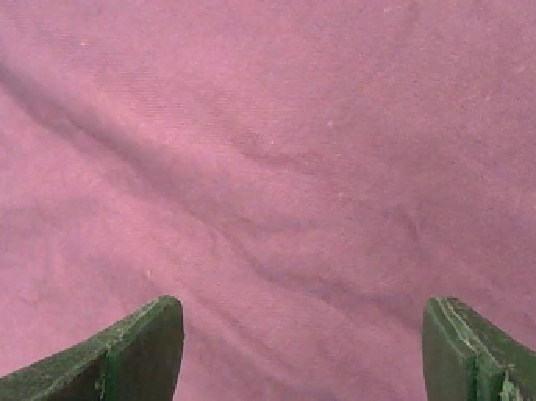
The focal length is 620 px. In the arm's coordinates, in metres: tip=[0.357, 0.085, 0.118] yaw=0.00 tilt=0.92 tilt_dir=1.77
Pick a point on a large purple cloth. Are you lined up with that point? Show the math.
Large purple cloth: at (303, 99)
Where the gripper would land, going straight down: (369, 282)
Offset right in the image ≈ -0.027 m
Offset up in the image ≈ 0.074 m
Image right, in the arm's axes = (cos(yaw), sin(yaw)) = (cos(0.00), sin(0.00)) = (1.000, 0.000)
Image up, in the arm's axes = (-sin(yaw), cos(yaw)) = (0.000, 1.000)
Move = offset right * image right + offset up * image up = -0.027 * (1.000, 0.000) + 0.074 * (0.000, 1.000) = (-0.027, 0.074) m
Target = tip + move = (0.357, 0.085) + (-0.027, 0.074) = (0.330, 0.159) m
Distance to move = sqrt((-0.027)^2 + 0.074^2) = 0.079 m
Lined up (within 0.02 m)? 0.079 >= 0.02, so no
